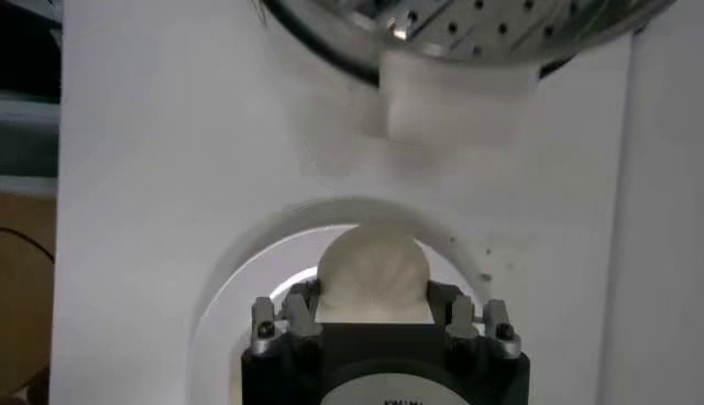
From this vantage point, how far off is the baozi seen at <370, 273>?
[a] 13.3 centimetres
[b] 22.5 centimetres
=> b
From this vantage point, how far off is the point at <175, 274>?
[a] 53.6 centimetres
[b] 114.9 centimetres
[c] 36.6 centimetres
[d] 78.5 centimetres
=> c
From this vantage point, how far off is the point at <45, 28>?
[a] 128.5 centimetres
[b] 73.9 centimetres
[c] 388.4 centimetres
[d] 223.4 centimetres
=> b
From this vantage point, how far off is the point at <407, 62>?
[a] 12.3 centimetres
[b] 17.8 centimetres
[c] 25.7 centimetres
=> b
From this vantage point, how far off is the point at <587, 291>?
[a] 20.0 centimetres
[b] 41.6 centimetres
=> b
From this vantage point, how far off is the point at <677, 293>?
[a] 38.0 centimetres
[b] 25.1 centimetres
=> a
